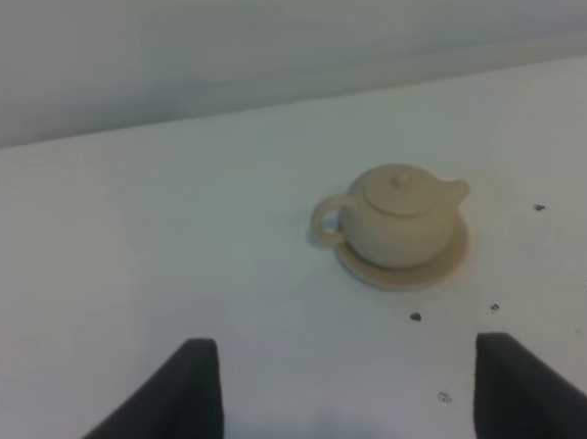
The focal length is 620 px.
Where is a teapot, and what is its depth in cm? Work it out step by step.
Pixel: (398, 214)
Edges: (367, 262), (406, 164)
Apparent size = sqrt((406 - 367)**2 + (262 - 164)**2) = 105 px
True size ~ 8.3 cm
Depth = focal length * true size / apparent size = 620 * 8.3 / 105 = 49.0 cm
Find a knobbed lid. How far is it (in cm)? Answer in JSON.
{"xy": [402, 189], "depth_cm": 46.7}
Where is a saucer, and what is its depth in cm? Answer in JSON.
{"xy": [391, 280], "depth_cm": 47.3}
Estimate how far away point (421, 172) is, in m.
0.49
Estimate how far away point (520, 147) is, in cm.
57.7
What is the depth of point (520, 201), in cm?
53.1
